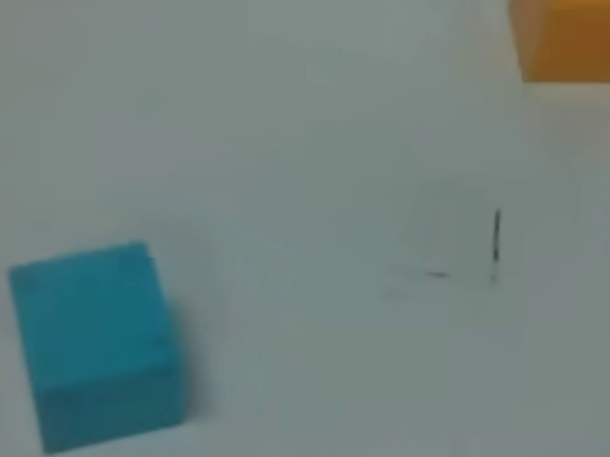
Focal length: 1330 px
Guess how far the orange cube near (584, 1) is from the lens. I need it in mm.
450 mm
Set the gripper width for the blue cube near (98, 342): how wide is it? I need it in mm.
42 mm
